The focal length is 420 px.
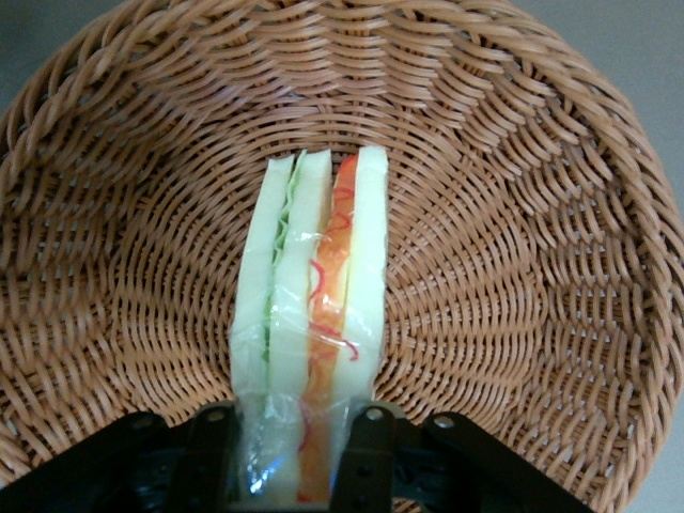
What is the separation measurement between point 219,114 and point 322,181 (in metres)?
0.06

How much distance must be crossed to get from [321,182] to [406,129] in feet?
0.17

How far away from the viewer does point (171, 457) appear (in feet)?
0.37

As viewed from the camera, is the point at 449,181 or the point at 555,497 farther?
the point at 449,181

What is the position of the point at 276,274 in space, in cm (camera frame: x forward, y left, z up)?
(13.2, 2.2, -0.4)

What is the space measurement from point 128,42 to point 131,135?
41mm

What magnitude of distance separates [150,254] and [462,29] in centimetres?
16.6

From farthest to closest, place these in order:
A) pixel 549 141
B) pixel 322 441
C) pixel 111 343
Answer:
pixel 111 343 > pixel 549 141 > pixel 322 441

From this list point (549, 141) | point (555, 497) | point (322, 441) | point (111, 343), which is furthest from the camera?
point (111, 343)

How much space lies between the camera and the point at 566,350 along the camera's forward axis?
0.20 m

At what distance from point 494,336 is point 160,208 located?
17.2 centimetres

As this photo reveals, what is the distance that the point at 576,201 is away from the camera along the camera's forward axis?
0.568 feet

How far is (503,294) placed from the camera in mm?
200

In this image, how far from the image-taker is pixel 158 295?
0.20 m

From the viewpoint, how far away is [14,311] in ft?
0.57

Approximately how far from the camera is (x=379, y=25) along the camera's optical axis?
0.15 m

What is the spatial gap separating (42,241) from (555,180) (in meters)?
0.22

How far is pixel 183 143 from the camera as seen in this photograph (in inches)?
7.23

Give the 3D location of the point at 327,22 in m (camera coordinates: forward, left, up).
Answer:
(0.153, 0.007, 0.089)

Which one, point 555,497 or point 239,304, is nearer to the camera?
point 555,497

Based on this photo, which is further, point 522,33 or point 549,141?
point 549,141

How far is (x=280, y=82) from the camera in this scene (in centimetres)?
17.3

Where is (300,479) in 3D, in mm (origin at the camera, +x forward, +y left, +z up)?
(106, 11, -56)
